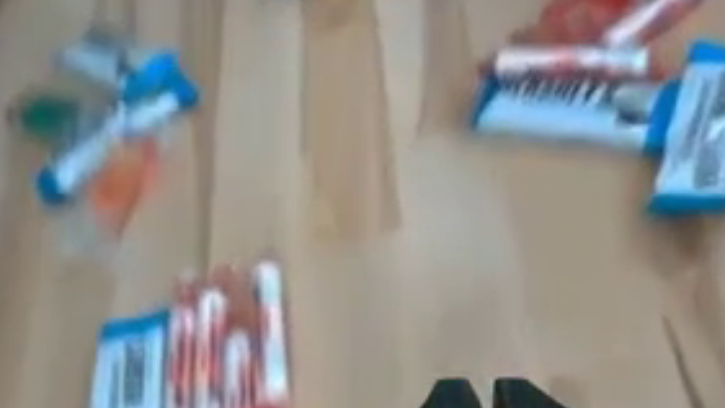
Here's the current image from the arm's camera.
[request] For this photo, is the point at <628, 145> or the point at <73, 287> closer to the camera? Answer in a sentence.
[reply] Between the point at <628, 145> and the point at <73, 287>, the one more in the foreground is the point at <628, 145>.
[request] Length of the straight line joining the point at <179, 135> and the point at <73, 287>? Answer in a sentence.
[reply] The vector from the point at <179, 135> to the point at <73, 287> has a length of 9.1 cm.
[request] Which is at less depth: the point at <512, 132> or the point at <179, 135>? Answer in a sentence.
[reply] Depth-wise, of the point at <512, 132> and the point at <179, 135>, the nearer is the point at <512, 132>.
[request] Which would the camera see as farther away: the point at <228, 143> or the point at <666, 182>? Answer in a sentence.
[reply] Out of the point at <228, 143> and the point at <666, 182>, the one further from the camera is the point at <228, 143>.
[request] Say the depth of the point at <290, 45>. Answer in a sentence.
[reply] Relative to the camera, the point at <290, 45> sits at a depth of 44.3 cm.
